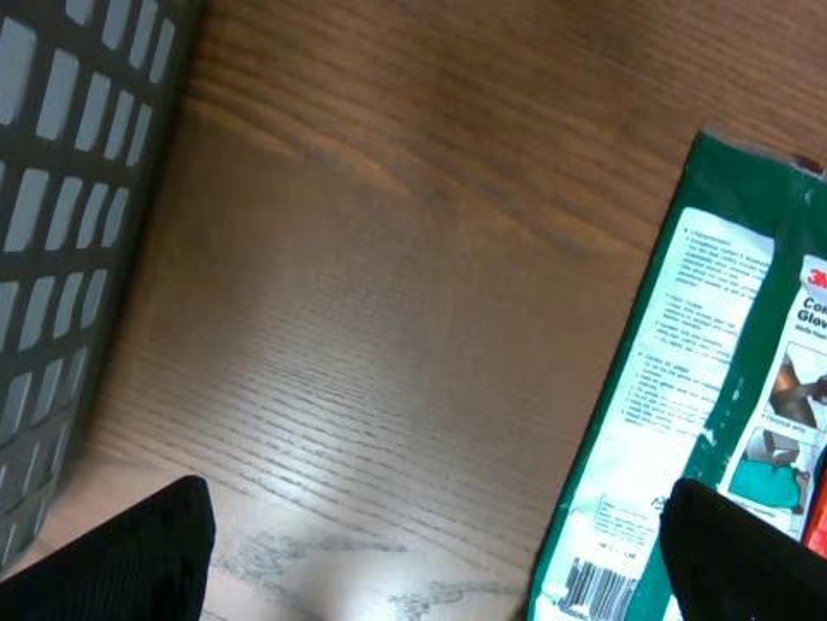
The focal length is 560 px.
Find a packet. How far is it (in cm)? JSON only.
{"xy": [767, 295], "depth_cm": 29.0}
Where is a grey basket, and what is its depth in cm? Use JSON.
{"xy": [28, 83], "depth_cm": 15.2}
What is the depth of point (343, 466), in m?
0.304
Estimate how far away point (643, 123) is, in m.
0.293
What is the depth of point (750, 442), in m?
0.293
